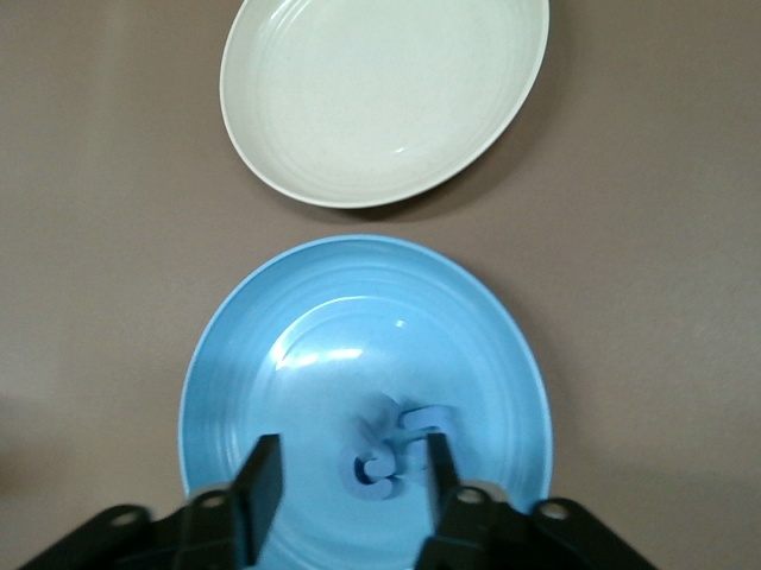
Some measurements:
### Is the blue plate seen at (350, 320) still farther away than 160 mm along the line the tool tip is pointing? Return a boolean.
false

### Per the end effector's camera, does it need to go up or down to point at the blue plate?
up

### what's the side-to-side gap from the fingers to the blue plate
7 mm to the left

